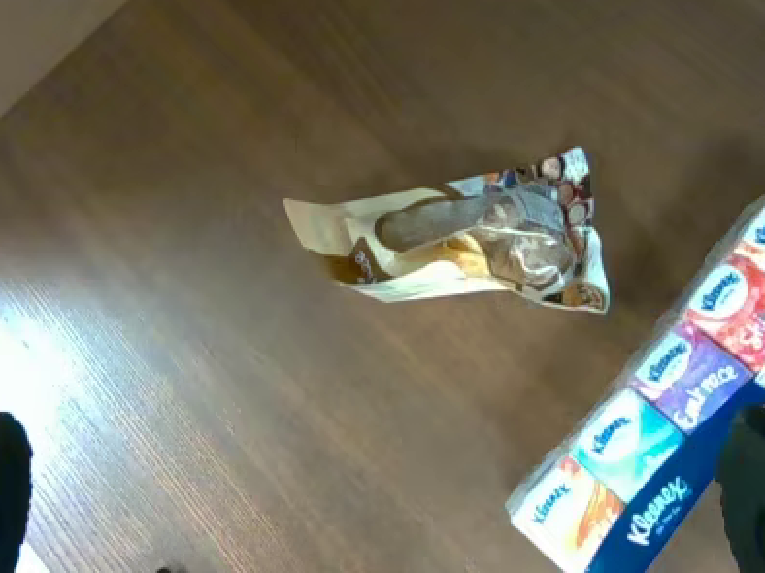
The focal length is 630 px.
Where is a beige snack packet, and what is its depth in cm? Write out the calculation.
Pixel: (490, 232)
Edge pixels: (335, 276), (593, 229)
Size in the image = √((593 − 335)² + (276 − 229)²) = 262 px
Actual size ≈ 17.3 cm
Distance = focal length × actual size ÷ size in the image = 630 × 17.3 ÷ 262 = 41.6 cm
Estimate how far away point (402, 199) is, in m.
0.47
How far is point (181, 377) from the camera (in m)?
0.46
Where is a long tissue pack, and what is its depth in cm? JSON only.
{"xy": [602, 504], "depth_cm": 35.9}
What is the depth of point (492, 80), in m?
0.49
